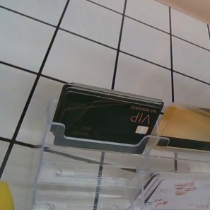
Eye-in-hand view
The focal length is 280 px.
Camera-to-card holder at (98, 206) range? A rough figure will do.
301 millimeters
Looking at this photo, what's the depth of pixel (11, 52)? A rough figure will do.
379 millimeters
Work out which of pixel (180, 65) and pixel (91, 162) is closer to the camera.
pixel (91, 162)
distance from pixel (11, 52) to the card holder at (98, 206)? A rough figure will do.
223 millimeters
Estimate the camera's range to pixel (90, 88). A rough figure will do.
231 millimeters
